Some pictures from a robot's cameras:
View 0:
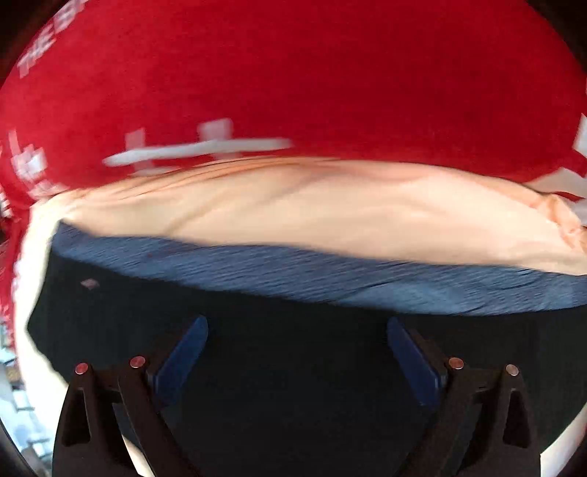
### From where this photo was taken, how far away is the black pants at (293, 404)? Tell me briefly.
Somewhere near 0.104 m.

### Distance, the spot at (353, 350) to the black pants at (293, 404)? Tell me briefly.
Straight line: 0.047 m.

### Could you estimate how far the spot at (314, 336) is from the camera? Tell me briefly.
Maybe 0.126 m.

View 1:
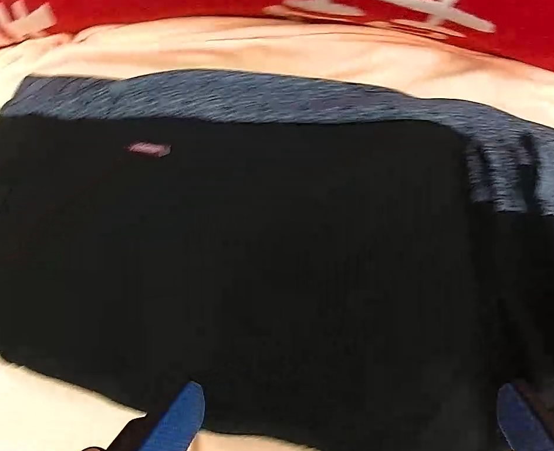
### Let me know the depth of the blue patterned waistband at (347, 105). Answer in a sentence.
I'd estimate 0.192 m.

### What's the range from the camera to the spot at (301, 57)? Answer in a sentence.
It's about 0.218 m away.

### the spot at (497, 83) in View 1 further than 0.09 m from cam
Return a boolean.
true

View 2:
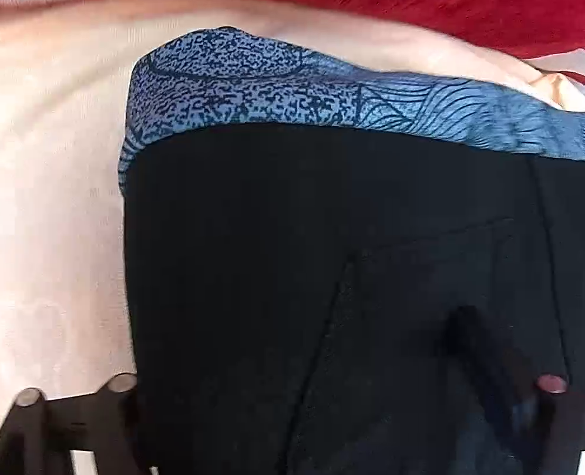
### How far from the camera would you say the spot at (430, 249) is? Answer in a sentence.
I'd estimate 0.119 m.

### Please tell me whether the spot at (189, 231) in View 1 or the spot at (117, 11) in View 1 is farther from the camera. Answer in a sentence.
The spot at (117, 11) in View 1, it's more distant.

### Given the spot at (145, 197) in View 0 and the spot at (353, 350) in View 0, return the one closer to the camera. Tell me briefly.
Looks like the spot at (353, 350) in View 0.

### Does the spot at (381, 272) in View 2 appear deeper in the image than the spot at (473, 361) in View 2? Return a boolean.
true

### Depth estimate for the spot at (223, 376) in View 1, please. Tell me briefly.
Roughly 0.141 m.

